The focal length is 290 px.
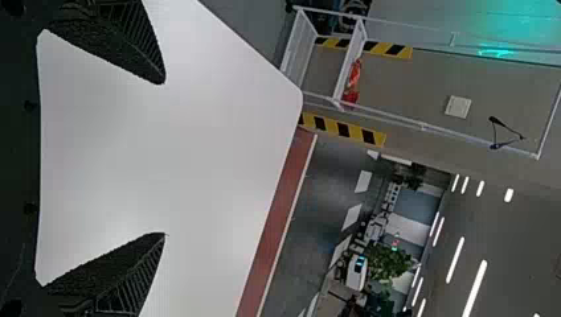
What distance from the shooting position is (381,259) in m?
8.52

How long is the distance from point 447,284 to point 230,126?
8.55m

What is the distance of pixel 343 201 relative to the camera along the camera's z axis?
5.68 m

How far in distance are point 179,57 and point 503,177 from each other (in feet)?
6.90

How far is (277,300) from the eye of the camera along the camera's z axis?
145.29 inches

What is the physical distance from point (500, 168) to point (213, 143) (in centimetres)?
191.0

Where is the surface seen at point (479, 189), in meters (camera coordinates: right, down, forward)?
(5.058, 0.821, 7.220)

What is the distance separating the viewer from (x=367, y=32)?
207.8 cm

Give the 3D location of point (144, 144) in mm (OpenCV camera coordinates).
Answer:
(-134, -13, 282)

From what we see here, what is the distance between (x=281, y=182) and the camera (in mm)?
2842

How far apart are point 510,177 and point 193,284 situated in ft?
6.45

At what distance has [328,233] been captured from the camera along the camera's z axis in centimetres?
529.2

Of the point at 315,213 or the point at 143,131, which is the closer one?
the point at 143,131

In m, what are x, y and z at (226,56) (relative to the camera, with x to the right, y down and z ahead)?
(-0.065, -0.123, 0.346)

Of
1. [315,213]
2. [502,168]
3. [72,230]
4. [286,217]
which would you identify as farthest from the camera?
[315,213]

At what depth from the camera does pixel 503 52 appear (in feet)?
5.63

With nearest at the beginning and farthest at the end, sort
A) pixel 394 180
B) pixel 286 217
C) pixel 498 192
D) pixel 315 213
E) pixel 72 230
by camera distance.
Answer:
pixel 72 230
pixel 286 217
pixel 315 213
pixel 498 192
pixel 394 180

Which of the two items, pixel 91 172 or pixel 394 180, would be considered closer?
pixel 91 172

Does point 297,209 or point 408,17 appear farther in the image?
point 297,209

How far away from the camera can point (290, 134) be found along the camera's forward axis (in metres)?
0.56

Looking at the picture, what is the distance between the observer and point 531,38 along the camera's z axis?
5.654 feet

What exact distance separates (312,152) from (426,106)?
5.068ft

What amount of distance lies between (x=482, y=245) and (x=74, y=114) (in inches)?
281.47
